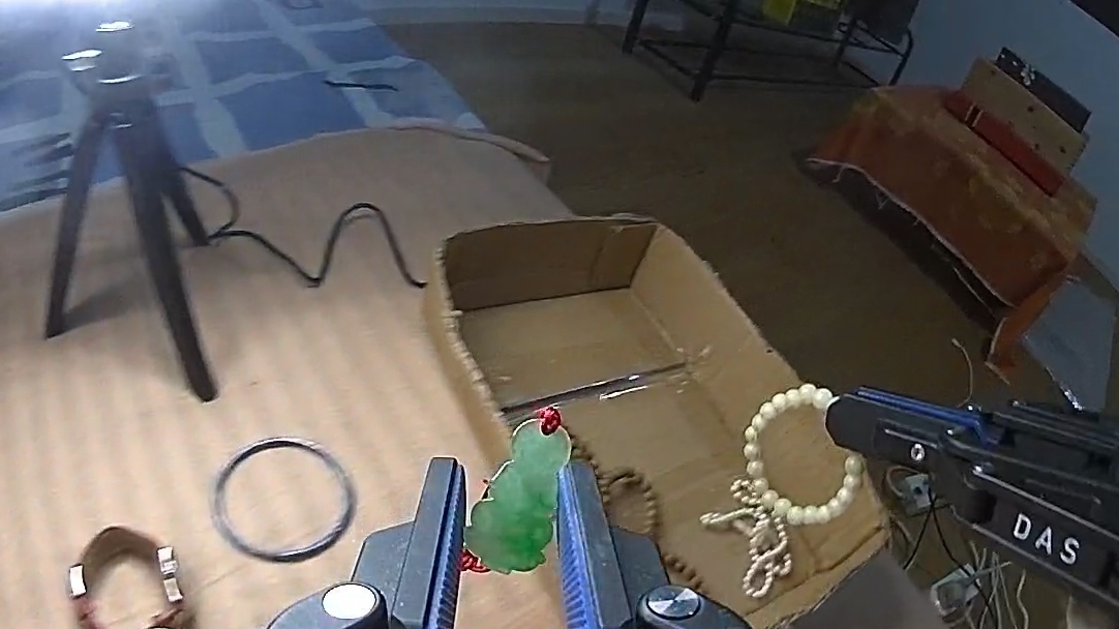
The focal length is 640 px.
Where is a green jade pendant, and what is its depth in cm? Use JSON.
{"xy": [520, 512], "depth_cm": 11.8}
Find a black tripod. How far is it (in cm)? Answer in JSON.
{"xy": [154, 223], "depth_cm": 28.7}
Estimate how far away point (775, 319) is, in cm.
105.6
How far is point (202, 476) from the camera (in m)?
0.294
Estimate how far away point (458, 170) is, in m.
0.542
